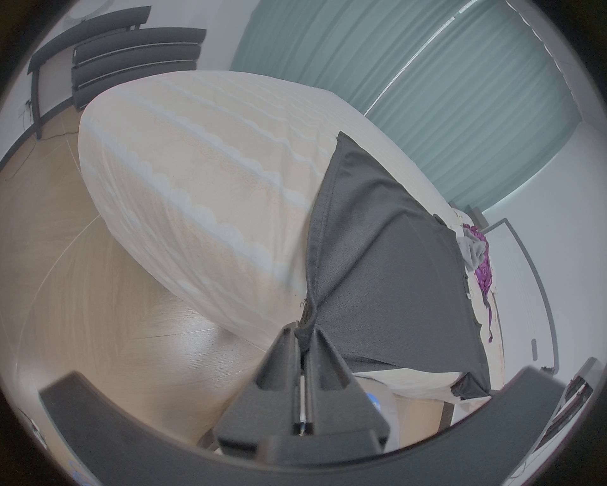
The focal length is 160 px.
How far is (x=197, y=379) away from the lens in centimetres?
32.1

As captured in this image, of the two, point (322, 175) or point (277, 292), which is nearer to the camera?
point (277, 292)

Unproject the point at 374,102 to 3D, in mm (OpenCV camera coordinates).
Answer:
(647, -1269, 1121)

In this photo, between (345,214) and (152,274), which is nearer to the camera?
(345,214)

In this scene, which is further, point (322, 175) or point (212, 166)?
point (322, 175)

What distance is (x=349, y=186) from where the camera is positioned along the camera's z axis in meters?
0.217

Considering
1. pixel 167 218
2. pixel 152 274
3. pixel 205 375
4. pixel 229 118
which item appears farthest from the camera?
pixel 205 375

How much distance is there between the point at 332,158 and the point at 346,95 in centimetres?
155.1

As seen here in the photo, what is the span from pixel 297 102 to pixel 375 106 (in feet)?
4.370

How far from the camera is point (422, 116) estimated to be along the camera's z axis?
40.98 inches

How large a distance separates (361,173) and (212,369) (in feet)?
1.978

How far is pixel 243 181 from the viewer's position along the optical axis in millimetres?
149

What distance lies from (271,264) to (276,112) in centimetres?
30.5

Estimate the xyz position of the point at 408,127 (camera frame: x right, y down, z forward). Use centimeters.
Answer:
(98.0, -106.8, 115.6)

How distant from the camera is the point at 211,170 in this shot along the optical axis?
137 millimetres

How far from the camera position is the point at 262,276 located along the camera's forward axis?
136mm

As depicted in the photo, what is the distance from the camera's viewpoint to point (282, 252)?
142 millimetres

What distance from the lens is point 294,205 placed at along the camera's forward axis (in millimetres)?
167

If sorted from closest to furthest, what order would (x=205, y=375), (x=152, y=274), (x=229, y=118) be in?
(x=229, y=118) → (x=152, y=274) → (x=205, y=375)

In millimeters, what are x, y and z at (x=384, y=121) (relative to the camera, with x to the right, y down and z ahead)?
(752, -1127, 1206)

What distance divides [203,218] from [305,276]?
10.3cm

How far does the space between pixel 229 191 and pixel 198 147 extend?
0.224ft

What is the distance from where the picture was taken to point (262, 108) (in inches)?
9.81
